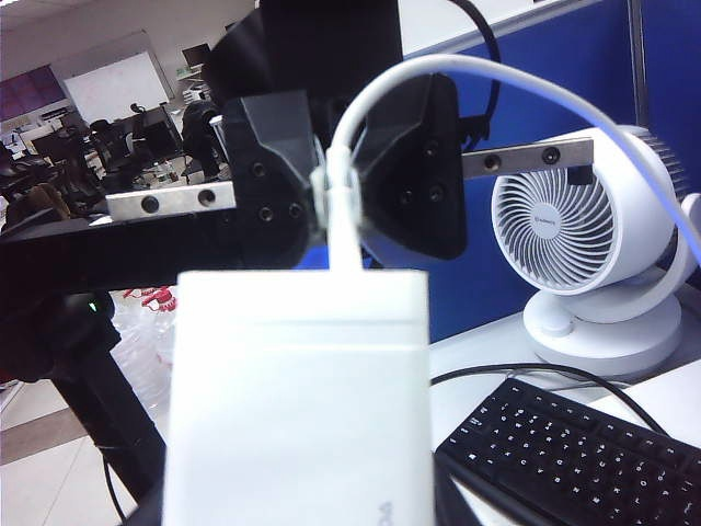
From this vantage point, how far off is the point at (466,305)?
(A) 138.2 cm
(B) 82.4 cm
B

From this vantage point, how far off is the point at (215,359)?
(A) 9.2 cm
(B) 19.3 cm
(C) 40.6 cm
A

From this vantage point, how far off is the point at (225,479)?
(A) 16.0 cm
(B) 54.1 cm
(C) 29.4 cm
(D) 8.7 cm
D

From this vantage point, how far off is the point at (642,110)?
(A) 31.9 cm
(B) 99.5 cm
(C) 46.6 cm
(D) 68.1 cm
D

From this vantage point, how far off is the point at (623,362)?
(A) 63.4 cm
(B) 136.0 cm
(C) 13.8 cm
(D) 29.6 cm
A

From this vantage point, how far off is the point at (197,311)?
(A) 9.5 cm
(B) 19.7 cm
A

